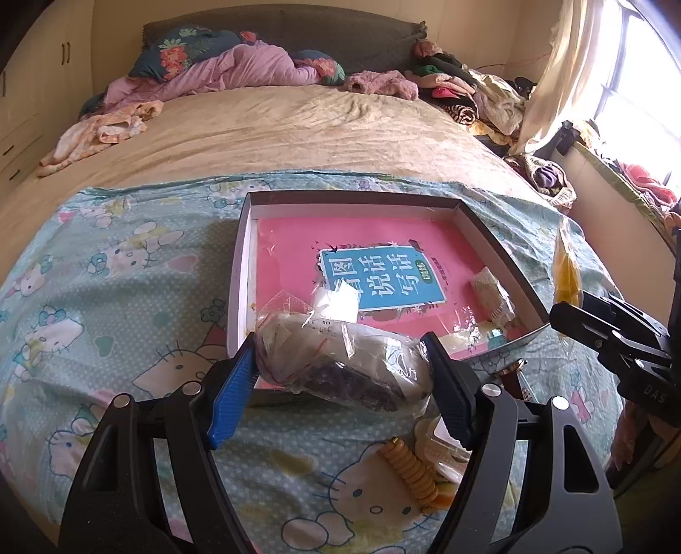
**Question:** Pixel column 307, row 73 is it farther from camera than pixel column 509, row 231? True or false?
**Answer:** True

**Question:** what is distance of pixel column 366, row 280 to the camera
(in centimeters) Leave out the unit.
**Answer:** 25.9

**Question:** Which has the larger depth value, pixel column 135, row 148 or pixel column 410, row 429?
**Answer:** pixel column 135, row 148

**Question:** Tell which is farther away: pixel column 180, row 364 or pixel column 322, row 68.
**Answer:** pixel column 322, row 68

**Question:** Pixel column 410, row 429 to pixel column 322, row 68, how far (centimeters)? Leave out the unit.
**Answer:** 153.3

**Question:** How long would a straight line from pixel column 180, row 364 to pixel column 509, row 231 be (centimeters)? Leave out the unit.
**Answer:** 48.5

